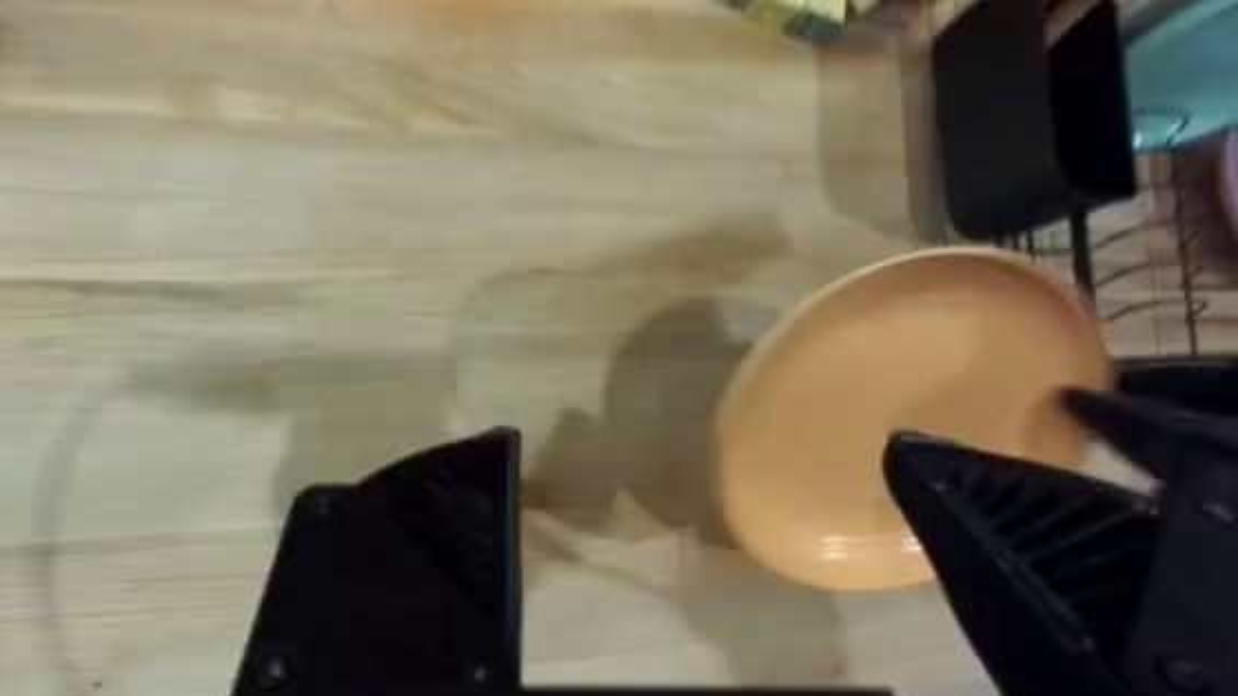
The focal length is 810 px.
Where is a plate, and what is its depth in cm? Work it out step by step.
Pixel: (884, 411)
Opposite edges: (736, 541), (1066, 282)
Size in the image = √((1066 − 736)² + (541 − 282)²) = 420 px
Physical size ≈ 17.6 cm
Depth = focal length × physical size ÷ size in the image = 810 × 17.6 ÷ 420 = 33.9 cm
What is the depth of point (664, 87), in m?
0.530
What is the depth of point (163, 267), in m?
0.442
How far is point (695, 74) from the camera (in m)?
0.537
